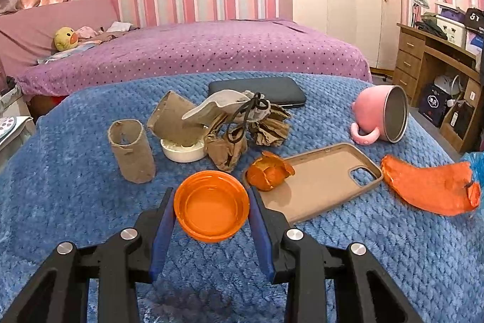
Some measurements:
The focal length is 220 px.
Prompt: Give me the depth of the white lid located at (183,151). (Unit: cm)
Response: Its depth is about 22.9 cm.

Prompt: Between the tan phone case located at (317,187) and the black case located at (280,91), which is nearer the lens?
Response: Should be the tan phone case.

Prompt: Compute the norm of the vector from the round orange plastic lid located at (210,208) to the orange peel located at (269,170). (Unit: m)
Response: Around 0.095 m.

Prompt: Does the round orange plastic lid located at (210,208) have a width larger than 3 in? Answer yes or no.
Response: No.

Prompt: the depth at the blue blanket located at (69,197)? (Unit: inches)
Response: 7.7 in or so.

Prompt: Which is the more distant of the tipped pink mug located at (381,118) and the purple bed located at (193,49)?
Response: It would be the purple bed.

